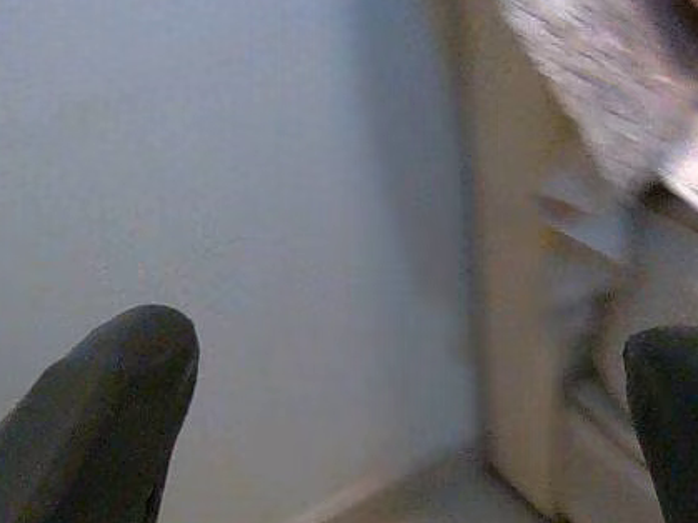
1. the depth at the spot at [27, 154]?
0.545 m
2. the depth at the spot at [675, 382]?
0.087 m
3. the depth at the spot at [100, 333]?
0.092 m
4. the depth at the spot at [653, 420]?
0.091 m
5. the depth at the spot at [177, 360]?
0.091 m
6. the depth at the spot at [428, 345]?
0.846 m
